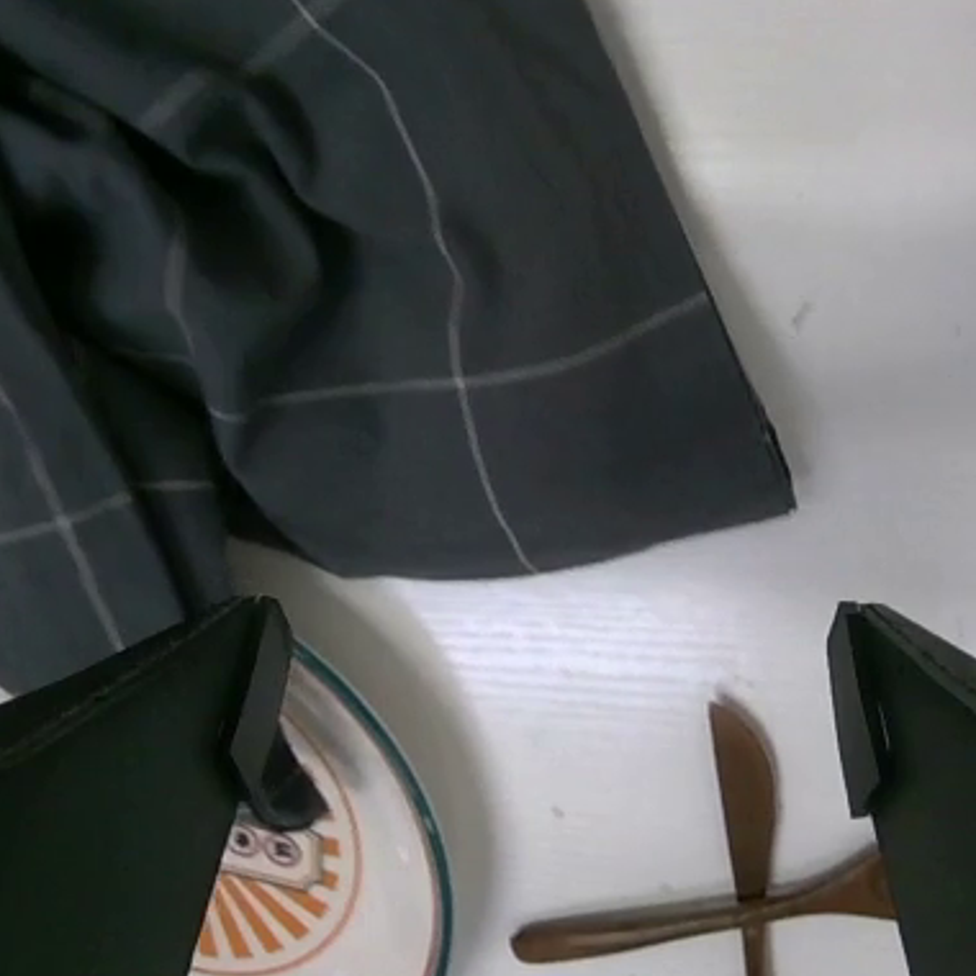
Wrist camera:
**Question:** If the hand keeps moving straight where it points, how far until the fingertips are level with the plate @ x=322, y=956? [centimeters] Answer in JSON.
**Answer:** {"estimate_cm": 1.5}

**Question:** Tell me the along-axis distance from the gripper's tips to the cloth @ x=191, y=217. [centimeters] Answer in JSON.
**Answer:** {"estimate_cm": 11.0}

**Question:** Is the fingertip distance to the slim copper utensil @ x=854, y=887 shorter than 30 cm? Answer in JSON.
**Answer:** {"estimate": true}

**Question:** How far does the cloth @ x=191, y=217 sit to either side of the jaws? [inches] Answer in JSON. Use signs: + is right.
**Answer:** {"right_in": -3.3}

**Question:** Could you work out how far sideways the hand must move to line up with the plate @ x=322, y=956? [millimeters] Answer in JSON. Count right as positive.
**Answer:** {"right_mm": -85}

